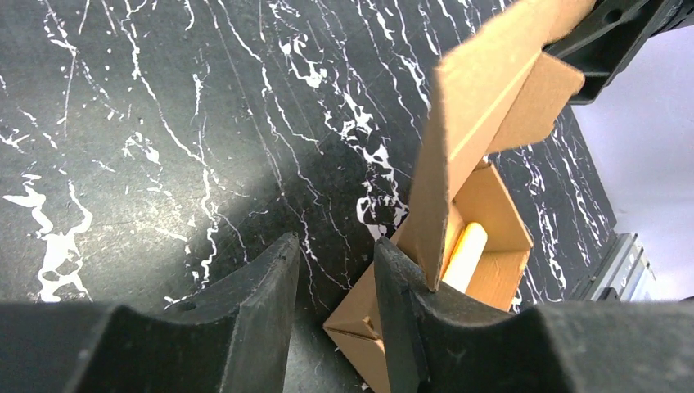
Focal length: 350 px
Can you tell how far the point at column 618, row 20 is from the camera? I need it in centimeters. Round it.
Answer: About 21 cm.
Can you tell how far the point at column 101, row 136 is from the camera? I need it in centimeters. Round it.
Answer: About 18 cm.
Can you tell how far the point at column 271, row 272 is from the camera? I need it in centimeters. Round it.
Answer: About 10 cm.
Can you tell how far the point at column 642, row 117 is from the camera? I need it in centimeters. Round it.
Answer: About 57 cm.
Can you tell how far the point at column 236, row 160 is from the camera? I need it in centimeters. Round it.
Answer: About 22 cm.
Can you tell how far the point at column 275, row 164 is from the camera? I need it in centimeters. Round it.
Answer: About 24 cm.
